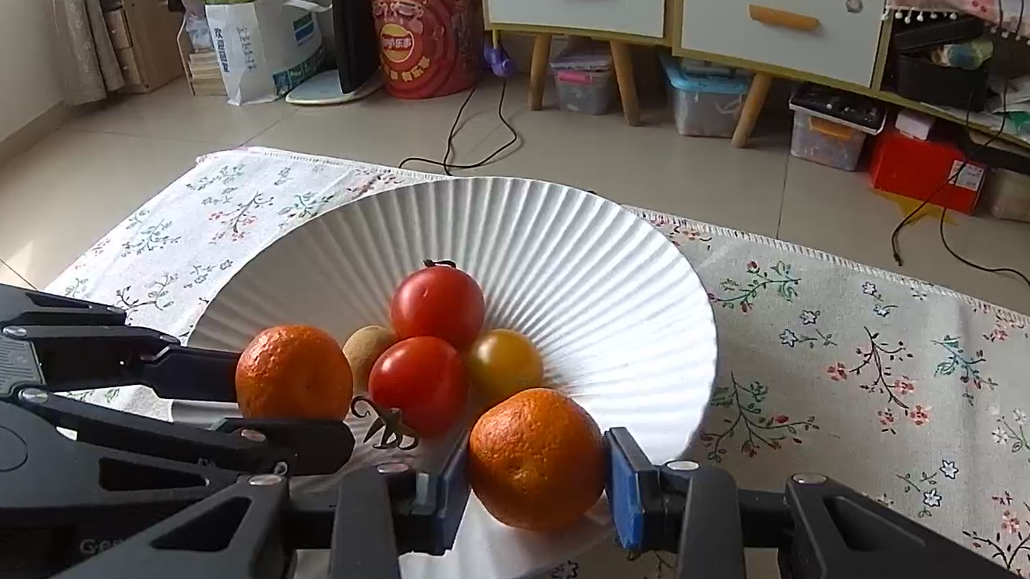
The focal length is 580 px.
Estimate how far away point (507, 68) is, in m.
1.090
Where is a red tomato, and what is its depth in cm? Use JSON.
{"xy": [416, 377], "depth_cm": 19.6}
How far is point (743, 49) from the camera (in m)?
0.909
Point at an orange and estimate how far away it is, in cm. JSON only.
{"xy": [538, 454], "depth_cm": 12.9}
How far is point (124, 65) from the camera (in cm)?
161.2
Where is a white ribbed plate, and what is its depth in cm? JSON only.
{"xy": [573, 271], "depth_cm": 25.1}
